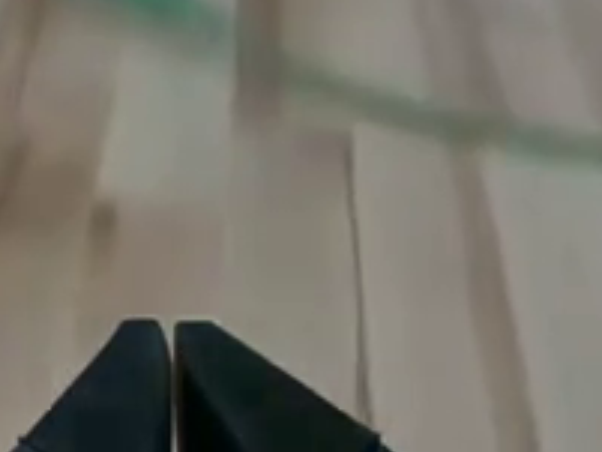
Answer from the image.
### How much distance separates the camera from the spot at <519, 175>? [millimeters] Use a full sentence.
The depth of the spot at <519, 175> is 354 mm.

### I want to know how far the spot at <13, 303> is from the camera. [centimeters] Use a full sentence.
The camera is separated from the spot at <13, 303> by 28.7 cm.

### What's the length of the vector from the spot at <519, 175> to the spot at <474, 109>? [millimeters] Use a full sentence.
distance from the spot at <519, 175> to the spot at <474, 109> is roughly 36 mm

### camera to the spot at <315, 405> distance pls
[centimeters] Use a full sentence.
The spot at <315, 405> is at a depth of 8.5 cm.

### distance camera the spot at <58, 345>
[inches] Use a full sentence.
The spot at <58, 345> has a depth from the camera of 11.0 in.

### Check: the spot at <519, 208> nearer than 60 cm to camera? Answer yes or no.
yes

